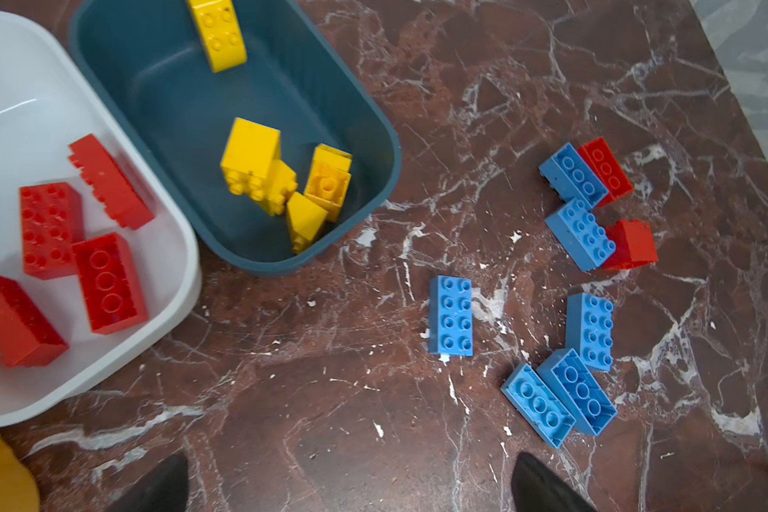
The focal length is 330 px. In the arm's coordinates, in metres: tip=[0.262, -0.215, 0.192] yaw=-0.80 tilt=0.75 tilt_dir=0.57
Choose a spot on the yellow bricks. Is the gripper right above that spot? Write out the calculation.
Yellow bricks: at (248, 153)
Spot straight below the gripper: (303, 417)
Gap right in the image ≈ -0.048 m
Gap up in the image ≈ 0.172 m
Image right, in the arm's axes = (cos(yaw), sin(yaw)) = (cos(-0.80), sin(-0.80)) = (0.697, -0.717)
Image up, in the arm's axes = (-sin(yaw), cos(yaw)) = (0.717, 0.697)
Move = gap right × image right + gap up × image up = -0.048 × (0.697, -0.717) + 0.172 × (0.717, 0.697) = (0.090, 0.154) m
New position = tip + move = (0.262, -0.215) + (0.090, 0.154) = (0.352, -0.061) m
Distance to move = √(0.090² + 0.154²) = 0.178 m
Lined up (within 0.02 m)? 0.178 ≥ 0.02, so no
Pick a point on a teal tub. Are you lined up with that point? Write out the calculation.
Teal tub: at (164, 91)
Spot straight below the gripper: (303, 417)
Gap right in the image ≈ -0.133 m
Gap up in the image ≈ 0.263 m
Image right, in the arm's axes = (cos(yaw), sin(yaw)) = (cos(-0.80), sin(-0.80)) = (0.697, -0.717)
Image up, in the arm's axes = (-sin(yaw), cos(yaw)) = (0.717, 0.697)
Move = gap right × image right + gap up × image up = -0.133 × (0.697, -0.717) + 0.263 × (0.717, 0.697) = (0.096, 0.279) m
New position = tip + move = (0.262, -0.215) + (0.096, 0.279) = (0.358, 0.064) m
Distance to move = √(0.096² + 0.279²) = 0.295 m
Lined up (within 0.02 m)? 0.295 ≥ 0.02, so no
